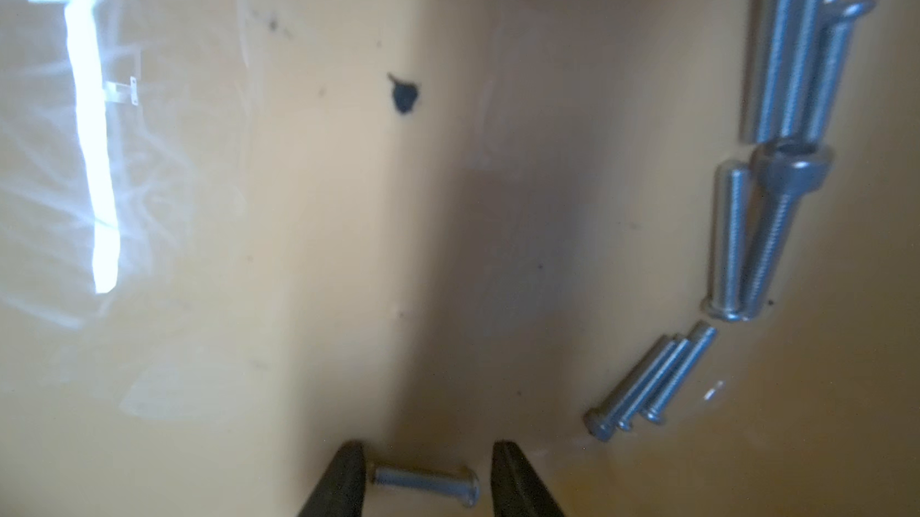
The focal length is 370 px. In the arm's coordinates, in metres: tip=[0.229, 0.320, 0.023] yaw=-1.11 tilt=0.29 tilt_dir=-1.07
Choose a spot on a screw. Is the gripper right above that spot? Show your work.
Screw: at (701, 337)
Spot straight below the gripper: (414, 438)
Error right in the picture ≈ 0.083 m
Error up in the picture ≈ 0.019 m
Picture right, in the arm's axes = (cos(yaw), sin(yaw)) = (cos(-1.11), sin(-1.11)) = (0.445, -0.896)
Picture up, in the arm's axes = (-sin(yaw), cos(yaw)) = (0.896, 0.445)
Move = error right · picture right + error up · picture up = 0.083 · (0.445, -0.896) + 0.019 · (0.896, 0.445) = (0.054, -0.066) m
Target = tip + move = (0.229, 0.320) + (0.054, -0.066) = (0.283, 0.254) m
Length of the move = √(0.054² + (-0.066)²) = 0.085 m
Lined up (within 0.02 m)? 0.085 ≥ 0.02, so no
